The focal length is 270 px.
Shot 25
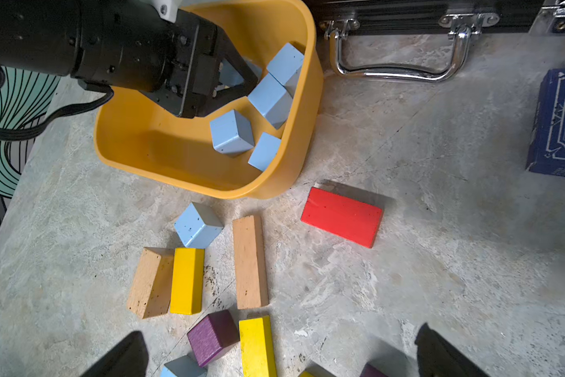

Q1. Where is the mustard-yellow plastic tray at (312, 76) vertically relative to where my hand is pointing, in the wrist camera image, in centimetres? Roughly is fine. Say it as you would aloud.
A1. Seven centimetres up

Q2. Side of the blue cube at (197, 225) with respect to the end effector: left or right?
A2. Left

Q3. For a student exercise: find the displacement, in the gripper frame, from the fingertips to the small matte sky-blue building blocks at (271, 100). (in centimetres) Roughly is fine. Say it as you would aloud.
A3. Zero centimetres left, five centimetres up, nineteen centimetres forward

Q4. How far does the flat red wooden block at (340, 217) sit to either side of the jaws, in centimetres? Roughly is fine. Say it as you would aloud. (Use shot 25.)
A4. Five centimetres right

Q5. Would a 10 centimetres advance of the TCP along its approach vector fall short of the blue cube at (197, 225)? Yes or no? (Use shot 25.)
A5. Yes

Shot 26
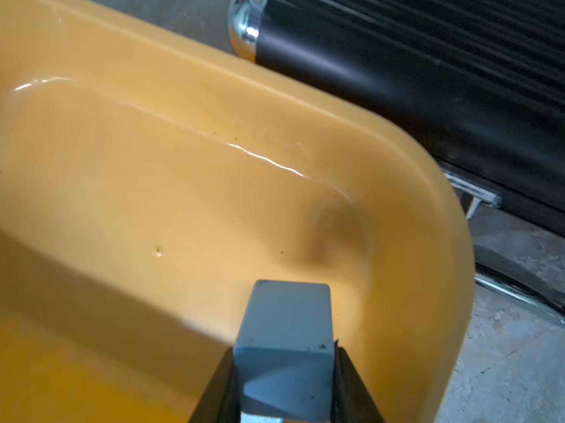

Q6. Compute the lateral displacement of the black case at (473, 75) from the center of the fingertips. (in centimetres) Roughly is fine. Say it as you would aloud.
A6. Five centimetres right

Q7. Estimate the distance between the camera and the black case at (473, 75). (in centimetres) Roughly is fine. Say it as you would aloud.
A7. Eight centimetres

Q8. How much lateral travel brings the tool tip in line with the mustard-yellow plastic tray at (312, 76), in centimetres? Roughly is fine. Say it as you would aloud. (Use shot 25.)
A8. Three centimetres right

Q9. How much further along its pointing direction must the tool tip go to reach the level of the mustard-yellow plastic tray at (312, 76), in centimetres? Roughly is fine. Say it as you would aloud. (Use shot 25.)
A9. Sixteen centimetres

